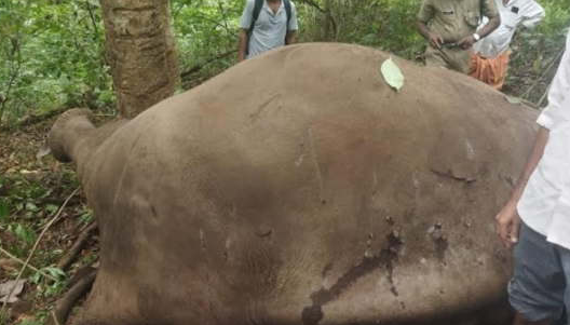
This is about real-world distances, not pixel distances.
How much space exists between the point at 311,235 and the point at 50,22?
549cm

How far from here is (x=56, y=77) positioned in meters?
7.00

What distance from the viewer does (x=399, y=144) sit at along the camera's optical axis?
7.57 ft

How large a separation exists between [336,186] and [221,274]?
1.78 feet

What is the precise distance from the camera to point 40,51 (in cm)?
707

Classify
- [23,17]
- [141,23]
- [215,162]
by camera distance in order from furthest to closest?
[23,17] → [141,23] → [215,162]

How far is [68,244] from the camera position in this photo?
12.2ft

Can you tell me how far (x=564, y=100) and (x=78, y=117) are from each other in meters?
3.17

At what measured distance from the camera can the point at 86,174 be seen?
3.06m

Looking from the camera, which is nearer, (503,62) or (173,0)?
(503,62)

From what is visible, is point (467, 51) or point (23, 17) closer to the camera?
point (467, 51)

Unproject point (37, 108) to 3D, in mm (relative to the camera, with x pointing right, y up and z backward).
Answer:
(-2873, 626, -6859)

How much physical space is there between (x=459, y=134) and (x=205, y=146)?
1.01 metres

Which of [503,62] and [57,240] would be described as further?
[503,62]

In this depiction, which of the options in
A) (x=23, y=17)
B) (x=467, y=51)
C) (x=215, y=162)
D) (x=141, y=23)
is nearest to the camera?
(x=215, y=162)

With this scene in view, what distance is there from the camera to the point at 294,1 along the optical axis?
26.3ft

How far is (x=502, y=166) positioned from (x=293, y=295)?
1.00 metres

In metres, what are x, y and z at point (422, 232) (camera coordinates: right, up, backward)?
(0.52, -0.27, -2.27)

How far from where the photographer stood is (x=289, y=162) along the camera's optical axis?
2.24 metres

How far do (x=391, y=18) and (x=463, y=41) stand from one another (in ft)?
10.4

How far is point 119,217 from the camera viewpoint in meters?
2.51

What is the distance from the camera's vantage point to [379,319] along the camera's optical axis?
2163 mm

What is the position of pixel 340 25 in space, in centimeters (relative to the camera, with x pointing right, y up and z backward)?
(73, 179, -781)
